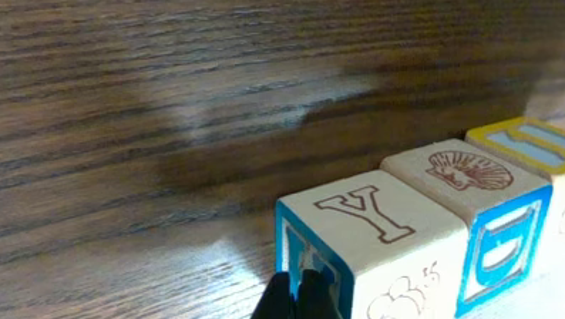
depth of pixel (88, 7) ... 7.4cm
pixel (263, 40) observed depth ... 9.1cm
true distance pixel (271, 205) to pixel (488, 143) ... 6.4cm
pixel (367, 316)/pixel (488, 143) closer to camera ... pixel (367, 316)
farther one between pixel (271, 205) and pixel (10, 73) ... pixel (271, 205)
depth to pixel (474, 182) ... 10.9cm
